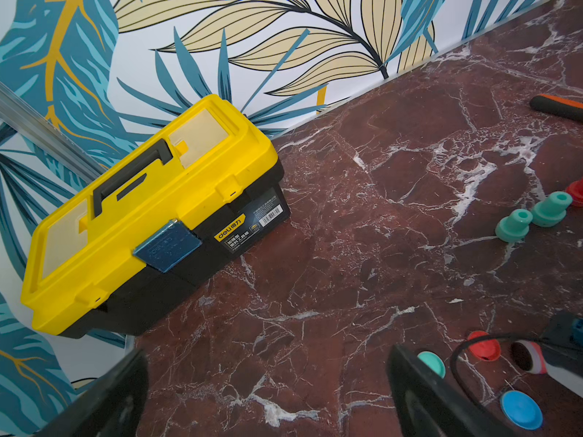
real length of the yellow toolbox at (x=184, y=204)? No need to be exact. about 0.35 meters
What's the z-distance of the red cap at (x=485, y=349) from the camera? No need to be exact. about 0.25 meters
